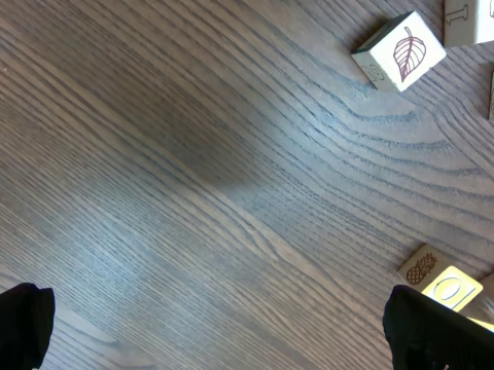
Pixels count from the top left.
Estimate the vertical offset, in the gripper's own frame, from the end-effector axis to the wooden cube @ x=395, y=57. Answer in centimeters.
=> 5.6 up
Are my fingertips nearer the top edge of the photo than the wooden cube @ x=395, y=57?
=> no
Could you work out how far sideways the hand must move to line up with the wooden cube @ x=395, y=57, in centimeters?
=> 10.2 right
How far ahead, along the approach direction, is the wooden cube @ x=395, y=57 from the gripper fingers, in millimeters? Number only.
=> 120
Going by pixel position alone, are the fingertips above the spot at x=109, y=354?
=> yes
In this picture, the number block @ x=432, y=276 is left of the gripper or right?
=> right
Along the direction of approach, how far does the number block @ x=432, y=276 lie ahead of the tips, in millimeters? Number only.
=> 100
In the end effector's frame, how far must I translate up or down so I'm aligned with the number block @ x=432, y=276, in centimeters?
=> 7.8 down
